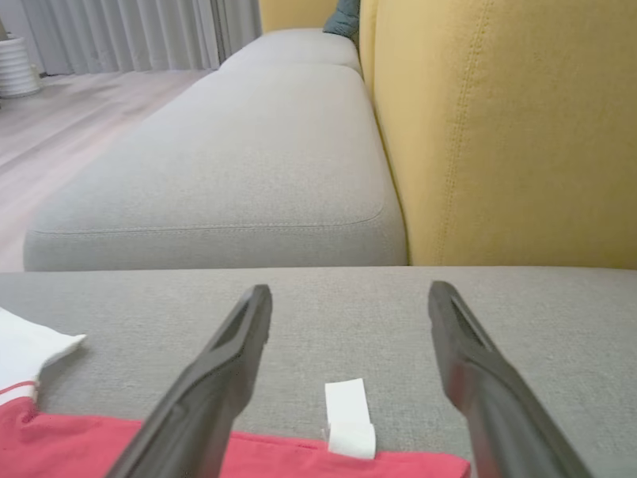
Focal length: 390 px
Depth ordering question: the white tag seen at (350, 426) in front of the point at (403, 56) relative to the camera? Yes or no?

Yes

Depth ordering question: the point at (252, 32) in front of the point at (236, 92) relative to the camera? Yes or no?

No

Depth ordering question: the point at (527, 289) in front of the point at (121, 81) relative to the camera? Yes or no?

Yes

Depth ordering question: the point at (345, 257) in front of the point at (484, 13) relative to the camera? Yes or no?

No

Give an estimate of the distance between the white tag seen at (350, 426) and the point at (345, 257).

Around 32.8 centimetres

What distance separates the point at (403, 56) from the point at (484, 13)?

Around 29.8 centimetres

